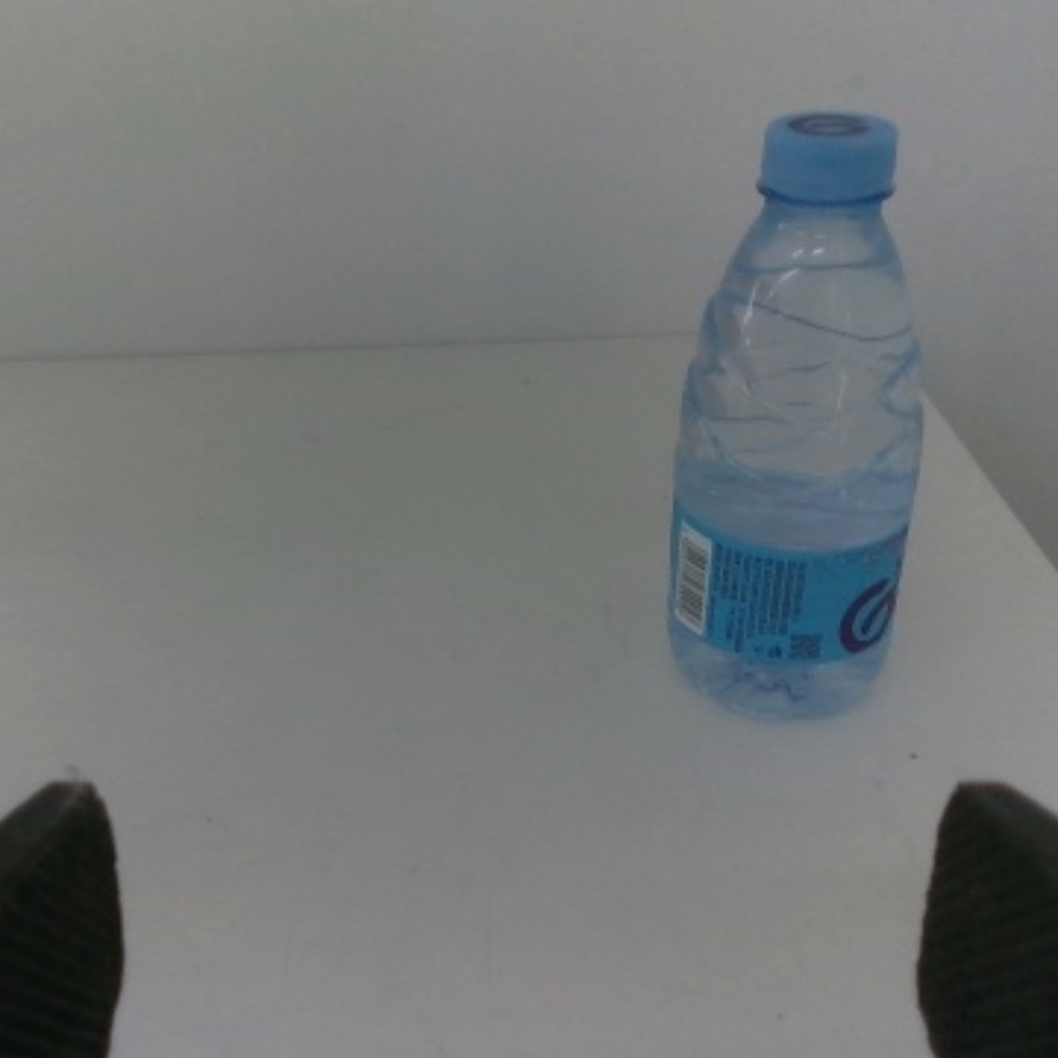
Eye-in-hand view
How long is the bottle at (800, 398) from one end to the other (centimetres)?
About 16.7 cm
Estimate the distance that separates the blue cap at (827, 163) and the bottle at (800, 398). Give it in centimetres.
About 6.0 cm
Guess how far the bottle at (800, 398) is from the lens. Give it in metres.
About 0.340 m
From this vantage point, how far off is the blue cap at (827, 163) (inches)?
About 12.2 in
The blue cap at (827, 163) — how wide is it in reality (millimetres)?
About 30 mm
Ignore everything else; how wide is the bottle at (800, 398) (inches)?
About 2.4 in
